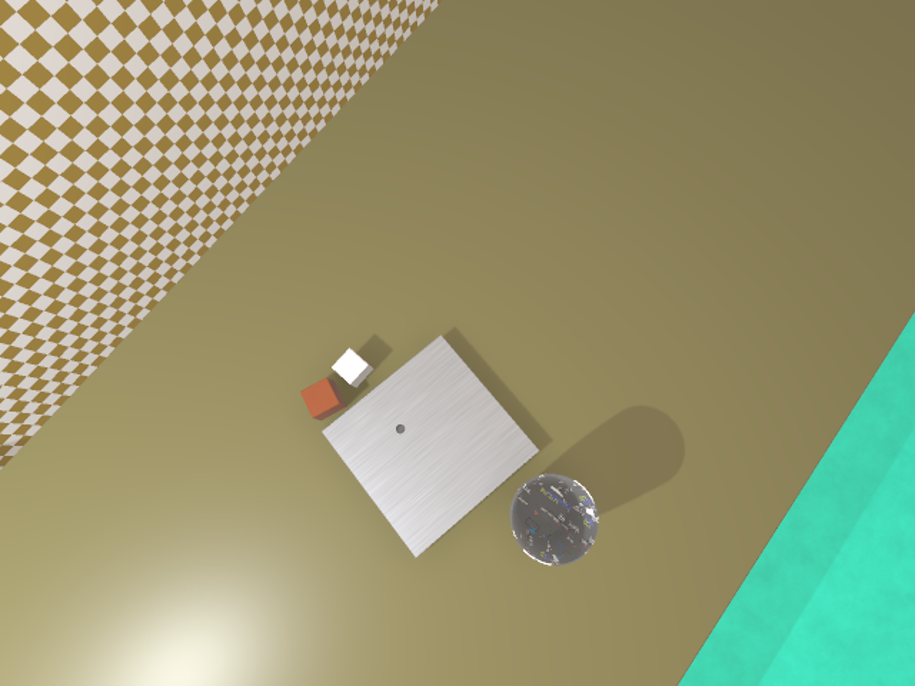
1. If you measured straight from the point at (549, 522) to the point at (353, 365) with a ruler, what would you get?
~0.260 m.
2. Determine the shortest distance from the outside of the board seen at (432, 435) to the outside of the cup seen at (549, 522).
~0.016 m.
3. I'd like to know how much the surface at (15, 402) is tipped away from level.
~90 deg.
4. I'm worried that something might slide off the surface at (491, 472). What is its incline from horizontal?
~0 deg.
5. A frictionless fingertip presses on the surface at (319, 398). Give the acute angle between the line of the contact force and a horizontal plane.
~90 deg.
